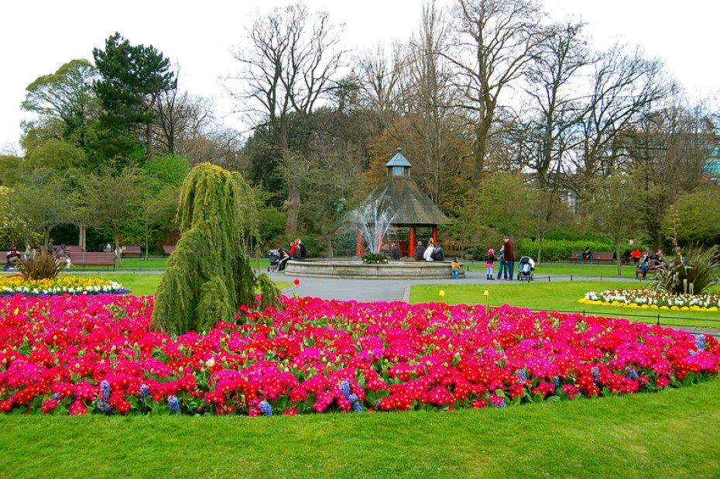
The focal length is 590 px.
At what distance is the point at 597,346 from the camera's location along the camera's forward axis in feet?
25.6

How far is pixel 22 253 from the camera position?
1304 inches

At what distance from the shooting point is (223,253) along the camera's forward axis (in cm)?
868

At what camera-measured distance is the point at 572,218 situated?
44.2 metres

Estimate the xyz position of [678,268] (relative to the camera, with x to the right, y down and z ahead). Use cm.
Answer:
(793, 72, 1477)

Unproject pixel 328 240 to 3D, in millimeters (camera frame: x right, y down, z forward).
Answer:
(-2215, 82, 41906)

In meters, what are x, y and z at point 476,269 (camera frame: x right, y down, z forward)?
(6.26, 1.60, 31.88)

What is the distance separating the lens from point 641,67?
41.8 metres

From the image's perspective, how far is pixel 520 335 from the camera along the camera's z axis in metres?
8.51

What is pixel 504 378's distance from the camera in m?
6.22

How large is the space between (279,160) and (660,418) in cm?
4161

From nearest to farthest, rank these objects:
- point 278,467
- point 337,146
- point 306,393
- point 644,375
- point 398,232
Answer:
point 278,467 → point 306,393 → point 644,375 → point 398,232 → point 337,146

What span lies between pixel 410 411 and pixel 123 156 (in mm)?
44160

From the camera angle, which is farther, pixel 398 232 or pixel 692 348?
pixel 398 232

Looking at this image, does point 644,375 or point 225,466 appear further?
point 644,375

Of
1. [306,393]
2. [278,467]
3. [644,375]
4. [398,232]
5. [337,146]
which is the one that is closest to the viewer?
[278,467]

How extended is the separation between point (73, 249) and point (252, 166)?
1495 cm

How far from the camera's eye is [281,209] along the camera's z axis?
5038 cm

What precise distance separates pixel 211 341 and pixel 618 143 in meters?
41.5

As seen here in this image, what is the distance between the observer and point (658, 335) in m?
8.63

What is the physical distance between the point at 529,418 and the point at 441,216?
30741 mm

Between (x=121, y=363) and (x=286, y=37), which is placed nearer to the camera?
(x=121, y=363)

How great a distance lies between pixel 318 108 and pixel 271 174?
851 centimetres
